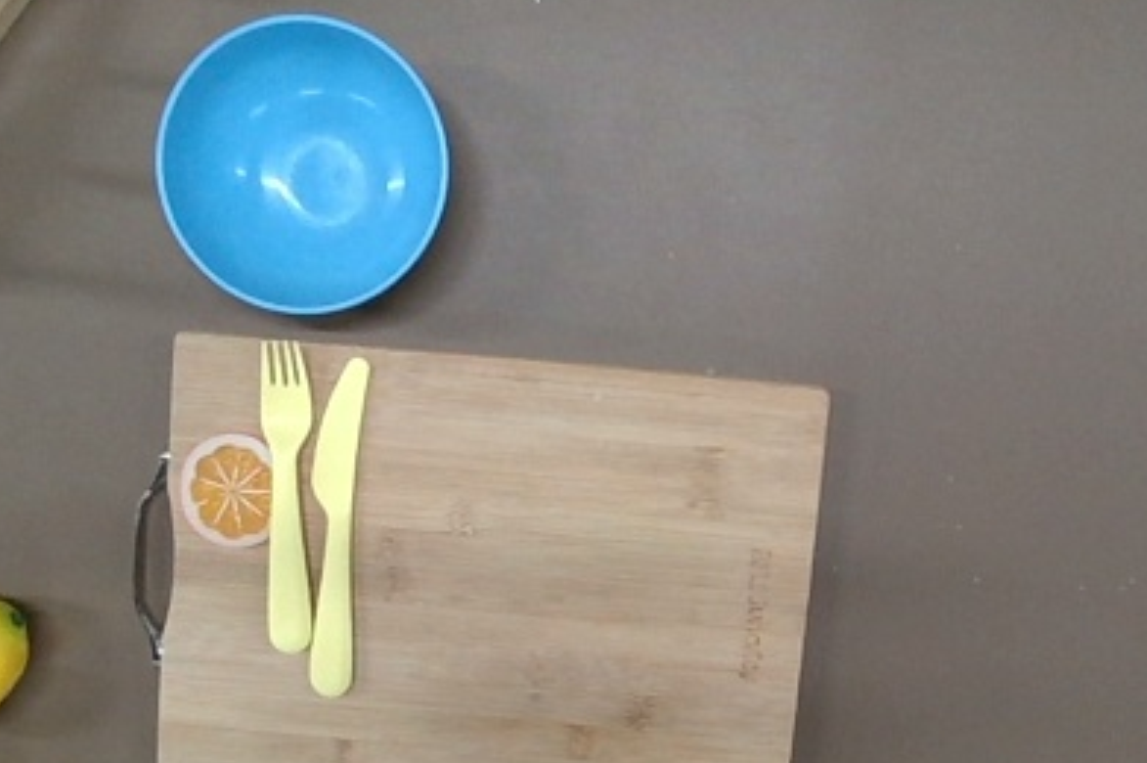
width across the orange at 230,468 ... 4.6cm
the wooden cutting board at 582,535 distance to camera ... 57.4cm
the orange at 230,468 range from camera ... 56.7cm
